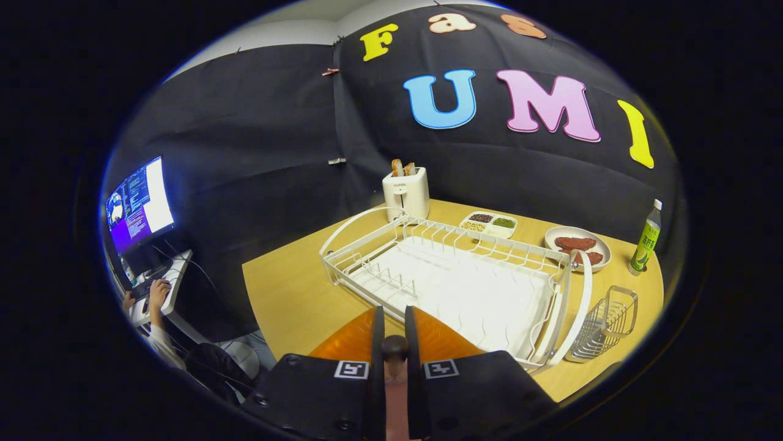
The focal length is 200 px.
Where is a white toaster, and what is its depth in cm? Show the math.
Pixel: (406, 188)
Edge pixels: (385, 197), (428, 191)
Size in the image = sqrt((428 - 385)^2 + (197 - 191)^2) = 43 px
True size: about 13.0 cm
Distance from the camera = focal length * true size / size in the image = 200 * 13.0 / 43 = 60.5 cm
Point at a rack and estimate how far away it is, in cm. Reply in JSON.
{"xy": [487, 282], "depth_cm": 33.0}
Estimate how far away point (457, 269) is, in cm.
38.2
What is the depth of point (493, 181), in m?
0.670
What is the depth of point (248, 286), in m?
0.379
